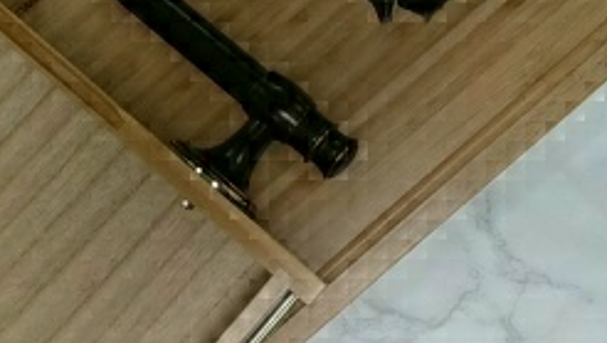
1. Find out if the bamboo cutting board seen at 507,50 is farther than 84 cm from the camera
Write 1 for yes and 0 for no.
0
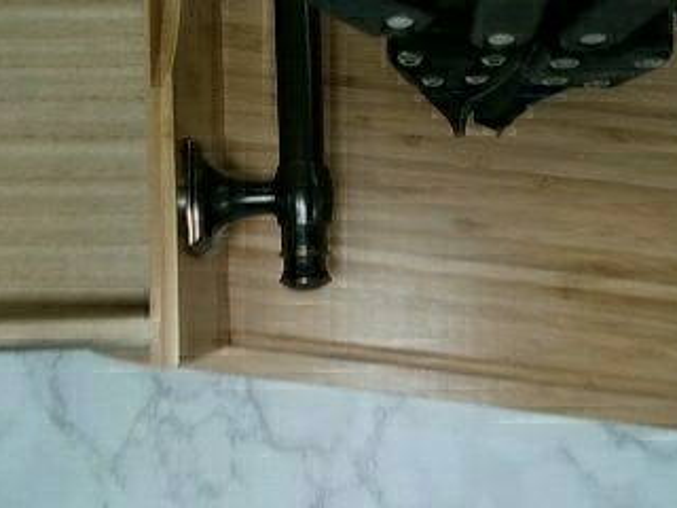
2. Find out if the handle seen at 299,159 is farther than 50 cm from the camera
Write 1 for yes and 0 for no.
0
